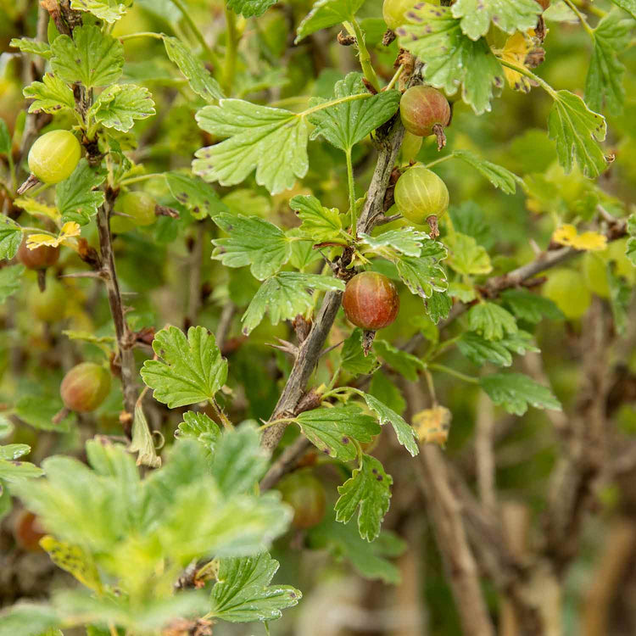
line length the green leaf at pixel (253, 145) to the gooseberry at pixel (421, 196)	50 mm
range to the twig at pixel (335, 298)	305 mm
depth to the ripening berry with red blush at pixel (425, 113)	289 mm
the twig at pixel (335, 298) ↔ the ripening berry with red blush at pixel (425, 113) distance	59 mm
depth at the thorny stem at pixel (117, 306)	339 mm
